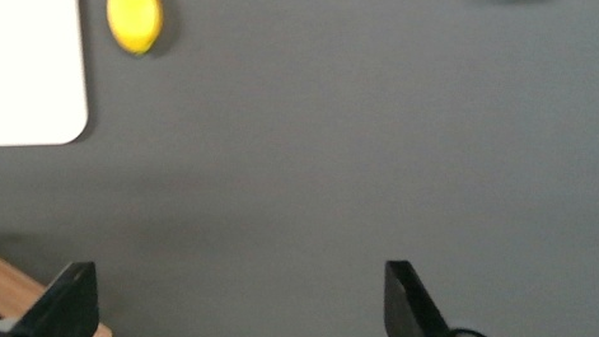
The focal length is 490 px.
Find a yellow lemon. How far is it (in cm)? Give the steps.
Position in the image: (135, 5)
Edges: (107, 15), (162, 15)
Apparent size = 162 - 107 = 55 px
Physical size: about 6.0 cm
Depth = focal length * physical size / apparent size = 490 * 6.0 / 55 = 53.5 cm
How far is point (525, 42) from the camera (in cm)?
57.9
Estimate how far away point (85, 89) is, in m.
0.589
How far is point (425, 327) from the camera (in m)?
0.105
